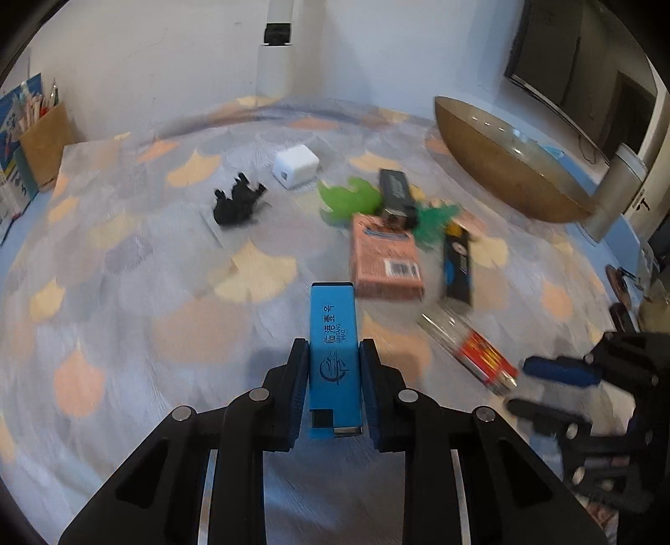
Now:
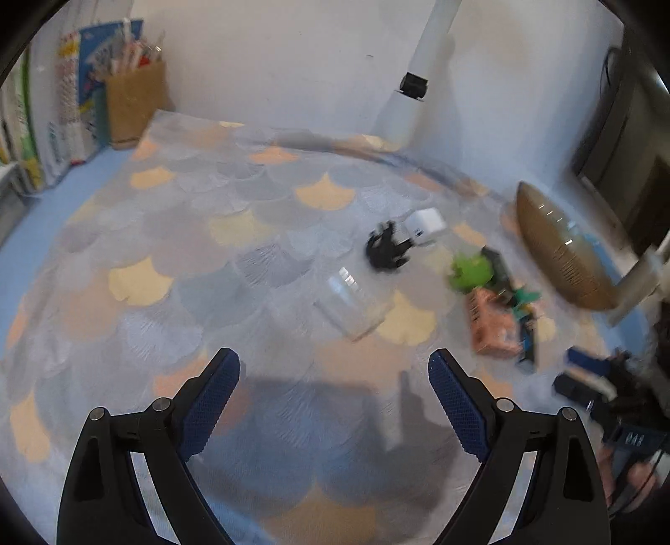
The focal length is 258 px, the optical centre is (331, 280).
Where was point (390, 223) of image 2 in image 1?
[241, 175]
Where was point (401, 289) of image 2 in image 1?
[255, 241]
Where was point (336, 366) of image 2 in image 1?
[168, 337]
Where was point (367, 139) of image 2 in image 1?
[240, 102]
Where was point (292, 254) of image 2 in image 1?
[148, 237]
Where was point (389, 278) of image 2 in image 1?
[242, 232]
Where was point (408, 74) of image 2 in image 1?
[268, 25]
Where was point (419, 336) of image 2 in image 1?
[269, 290]
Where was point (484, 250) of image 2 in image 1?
[379, 173]
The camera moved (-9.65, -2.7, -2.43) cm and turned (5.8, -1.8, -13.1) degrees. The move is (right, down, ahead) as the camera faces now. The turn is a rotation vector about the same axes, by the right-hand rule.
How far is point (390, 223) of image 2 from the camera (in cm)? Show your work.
In image 1: (241, 175)
Lens distortion: too large to triangulate
Depth by eye ≈ 21.5 cm
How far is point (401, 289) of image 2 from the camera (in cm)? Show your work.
In image 1: (255, 241)
Lens distortion: small
Without the rotation = (255, 241) rotated by (-5.8, 1.8, 13.1) degrees = (272, 252)
Disparity in x = 272 − 401 = -129 px
Pixels from centre = 272 − 331 = -59 px
Depth = (focal length × move right − pixels from centre × move ahead) ÷ disparity = (258 × (-9.65) − (-59) × (-2.43)) ÷ (-129) = (-2489.7 − 143.37) ÷ (-129) = -2633.07 ÷ (-129) = 20.4 cm
